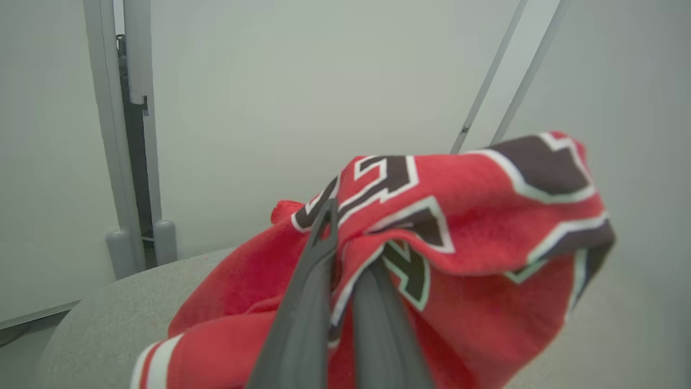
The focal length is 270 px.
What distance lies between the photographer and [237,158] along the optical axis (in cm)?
57.2

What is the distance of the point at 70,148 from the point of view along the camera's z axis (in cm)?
38.8

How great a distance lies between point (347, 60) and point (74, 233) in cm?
63.9

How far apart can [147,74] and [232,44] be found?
146 mm

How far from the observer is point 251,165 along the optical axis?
60.3 centimetres

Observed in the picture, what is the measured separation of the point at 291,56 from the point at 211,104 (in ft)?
0.600

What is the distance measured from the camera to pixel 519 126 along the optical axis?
959 mm

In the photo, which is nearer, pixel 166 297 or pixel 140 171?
pixel 166 297

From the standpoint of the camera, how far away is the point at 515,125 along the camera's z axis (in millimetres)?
971

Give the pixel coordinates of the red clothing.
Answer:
(486,227)

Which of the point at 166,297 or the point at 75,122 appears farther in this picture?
the point at 75,122

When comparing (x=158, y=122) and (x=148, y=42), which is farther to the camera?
(x=158, y=122)

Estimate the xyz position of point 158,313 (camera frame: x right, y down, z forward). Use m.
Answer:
(-0.211, 0.139, 0.293)

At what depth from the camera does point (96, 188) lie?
43.8 centimetres

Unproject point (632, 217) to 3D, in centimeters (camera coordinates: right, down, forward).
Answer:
(84.8, 7.7, 72.7)

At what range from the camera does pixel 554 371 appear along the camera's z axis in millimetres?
330

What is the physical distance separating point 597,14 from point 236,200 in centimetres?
116.6

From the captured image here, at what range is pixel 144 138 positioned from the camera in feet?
1.466
